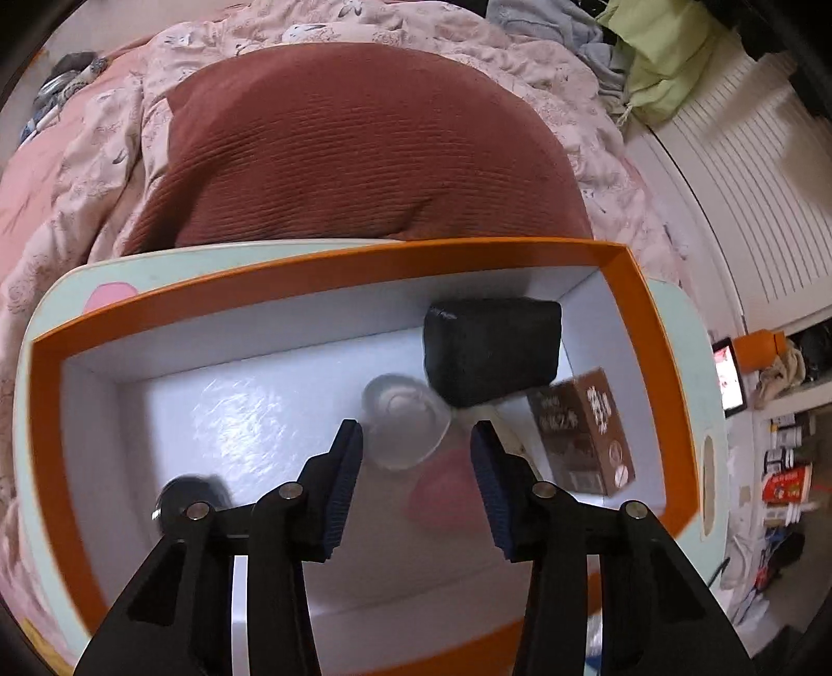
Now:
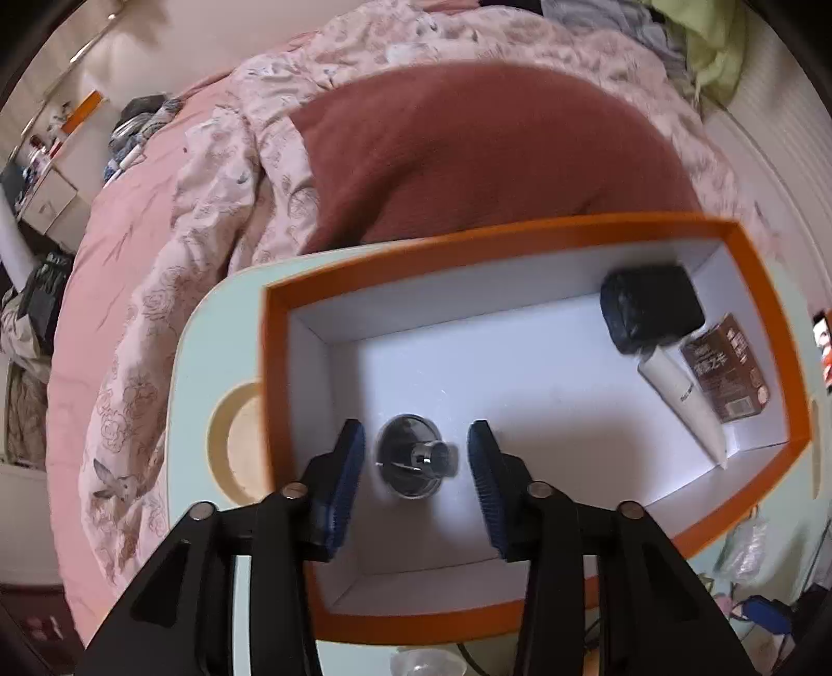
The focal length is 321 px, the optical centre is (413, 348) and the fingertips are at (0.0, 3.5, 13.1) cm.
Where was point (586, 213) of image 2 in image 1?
[419, 233]
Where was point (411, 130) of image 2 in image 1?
[226, 116]
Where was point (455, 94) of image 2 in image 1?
[296, 78]
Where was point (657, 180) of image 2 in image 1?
[528, 188]
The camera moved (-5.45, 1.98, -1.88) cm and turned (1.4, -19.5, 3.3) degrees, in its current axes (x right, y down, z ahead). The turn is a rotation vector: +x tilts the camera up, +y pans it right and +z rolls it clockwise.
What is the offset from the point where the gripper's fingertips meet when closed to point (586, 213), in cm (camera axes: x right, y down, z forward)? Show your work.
In image 1: (419, 233)
Lens distortion: too large to triangulate
Estimated depth ≈ 16.3 cm
Right of the camera ≈ 10.6 cm
Down from the camera ≈ -8.3 cm
From the fingertips = (right, down, depth) − fingertips = (10.6, -8.3, 16.3) − (0.0, 3.5, 13.1) = (10.6, -11.8, 3.2) cm
Is that point where the fingertips would close? no
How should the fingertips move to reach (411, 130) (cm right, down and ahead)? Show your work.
In image 1: (226, 116)
Lens distortion: too large to triangulate
Estimated depth ≈ 15.5 cm
Right of the camera ≈ -0.2 cm
Down from the camera ≈ -12.7 cm
From the fingertips = (right, down, depth) − fingertips = (-0.2, -12.7, 15.5) − (0.0, 3.5, 13.1) = (-0.2, -16.2, 2.4) cm
Is that point where the fingertips would close? no
